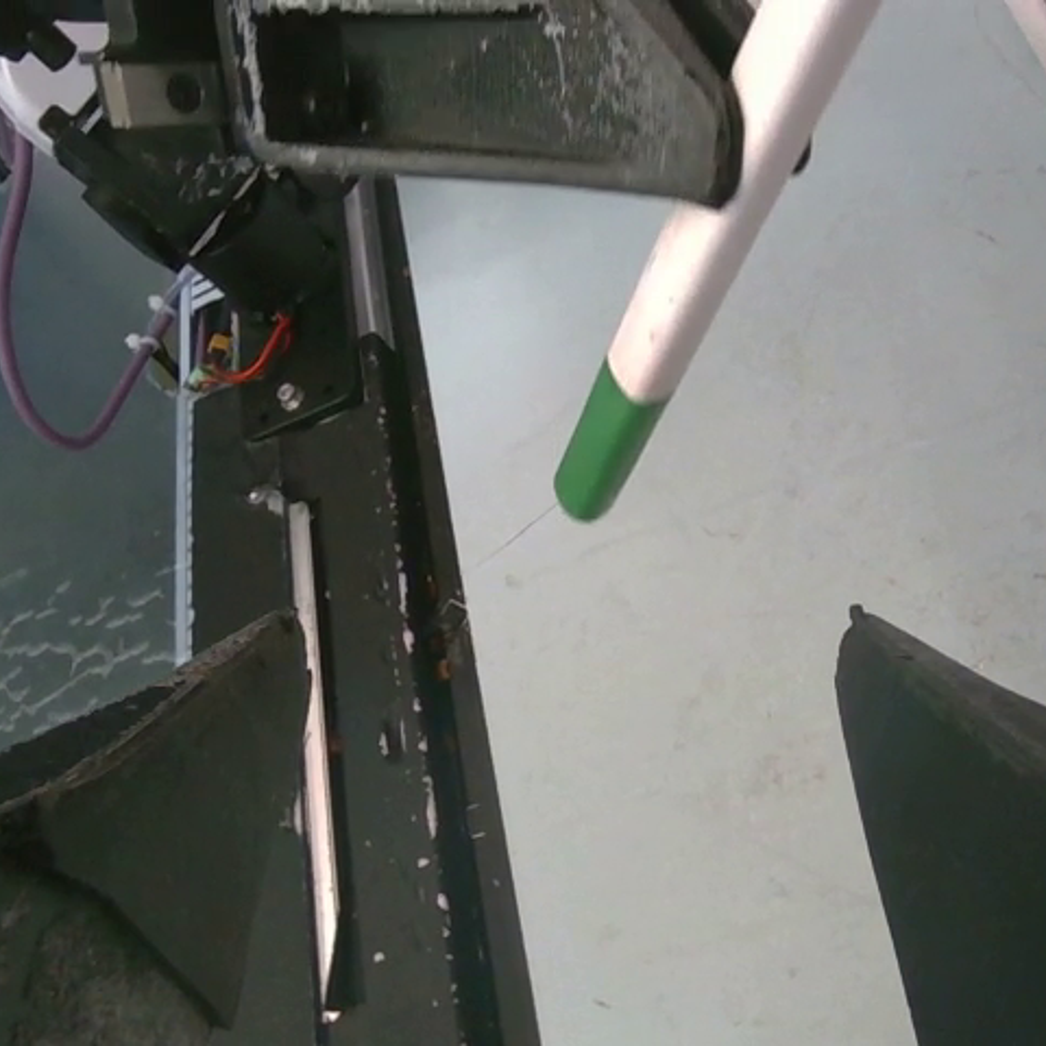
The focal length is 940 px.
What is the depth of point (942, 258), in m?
0.39
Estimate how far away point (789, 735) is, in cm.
34.2
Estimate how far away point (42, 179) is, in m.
0.69
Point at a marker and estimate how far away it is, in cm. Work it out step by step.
Location: (691, 262)
Edges: (665, 227), (740, 266)
Span in pixels = sqrt((740 - 665)^2 + (266 - 227)^2) = 85 px
Real span: about 1.2 cm
Depth = focal length * real span / span in pixels = 940 * 1.2 / 85 = 13.3 cm
